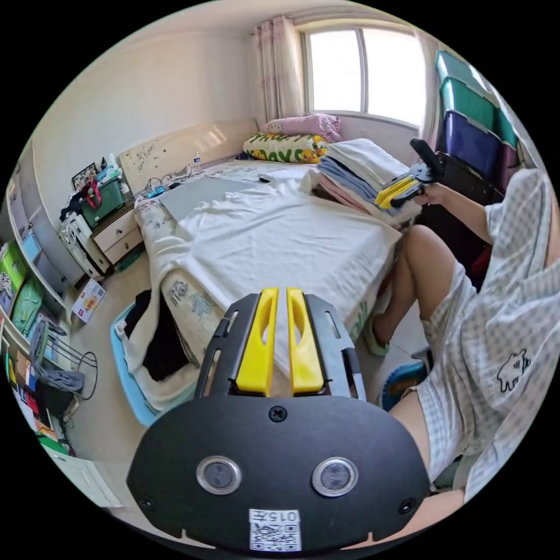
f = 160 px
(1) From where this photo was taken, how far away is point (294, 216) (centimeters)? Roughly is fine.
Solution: Roughly 46 centimeters.
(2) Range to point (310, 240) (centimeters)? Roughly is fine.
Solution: Its depth is about 38 centimeters.
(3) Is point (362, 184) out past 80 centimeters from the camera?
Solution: No
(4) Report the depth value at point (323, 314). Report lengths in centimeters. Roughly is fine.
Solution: It's 9 centimeters away.
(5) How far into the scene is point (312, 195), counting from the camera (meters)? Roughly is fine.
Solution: I'd say 0.59 meters.
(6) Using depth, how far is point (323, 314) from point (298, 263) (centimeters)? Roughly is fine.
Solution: The distance is about 24 centimeters.
